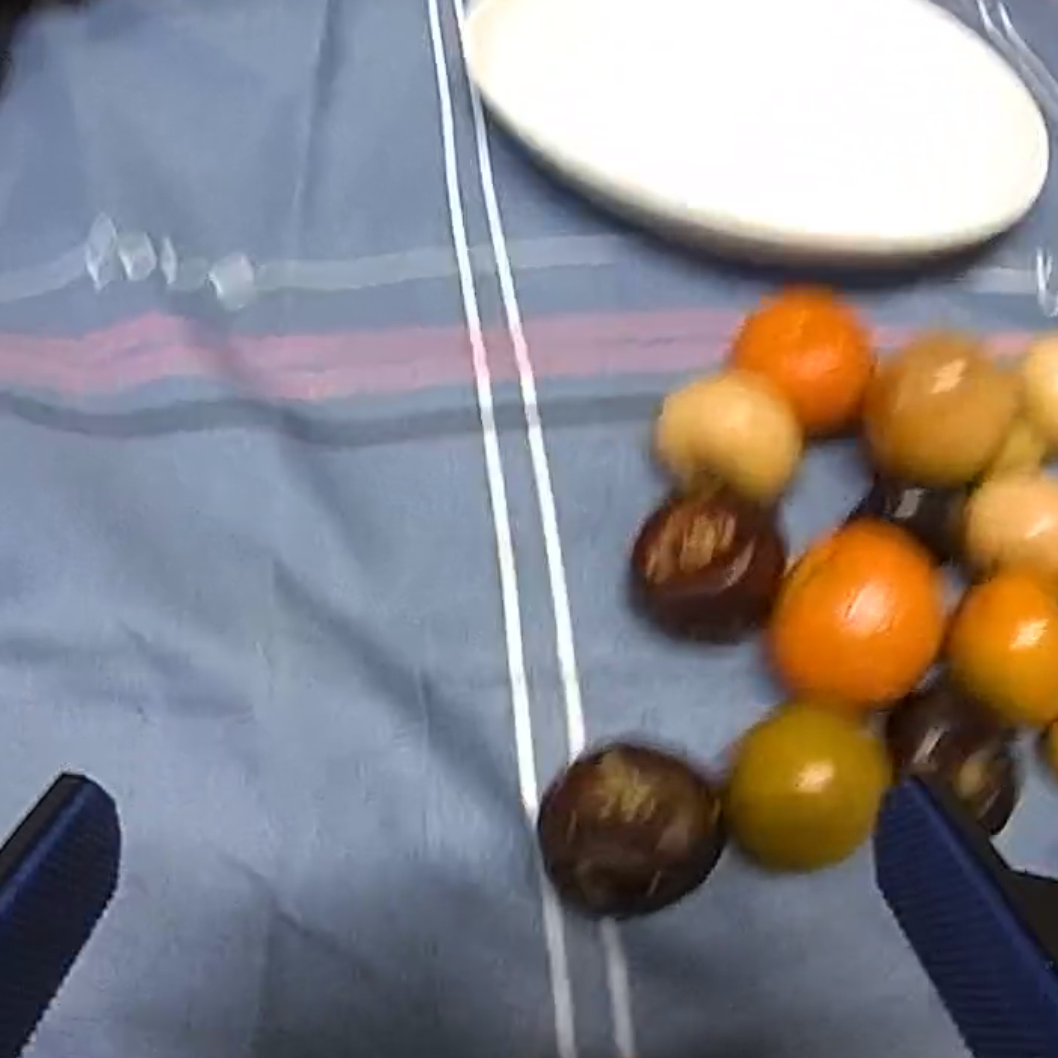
[request] Splitting the picture with one vertical line so the olive-green fruit near (805, 787) and the dark brown fruit near (627, 825) land on different sides, which side gets the dark brown fruit near (627, 825): right or left?
[reply] Left
[request] If a robot mixed up left and right and fetched what it thought was the left one of the dark brown fruit near (627, 825) and the olive-green fruit near (805, 787) in this image, which would it bring, the olive-green fruit near (805, 787) or the dark brown fruit near (627, 825)?
[reply] The olive-green fruit
